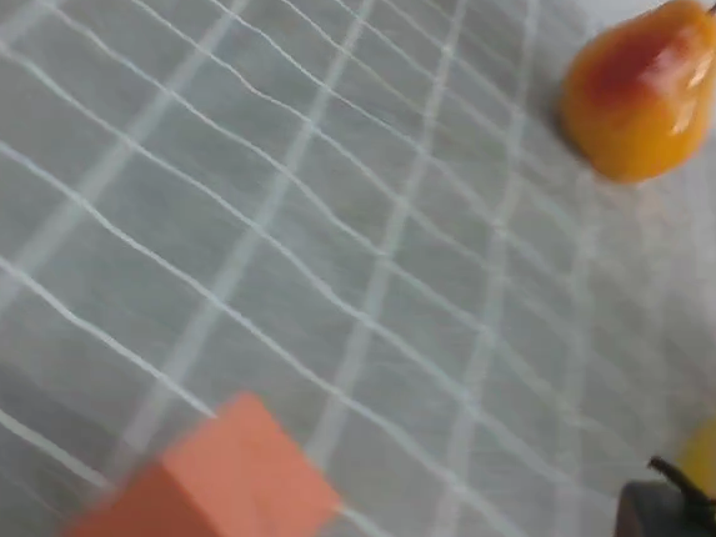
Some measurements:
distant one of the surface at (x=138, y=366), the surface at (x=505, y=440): the surface at (x=505, y=440)
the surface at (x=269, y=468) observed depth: 24.0 cm
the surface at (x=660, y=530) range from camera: 10.2 cm
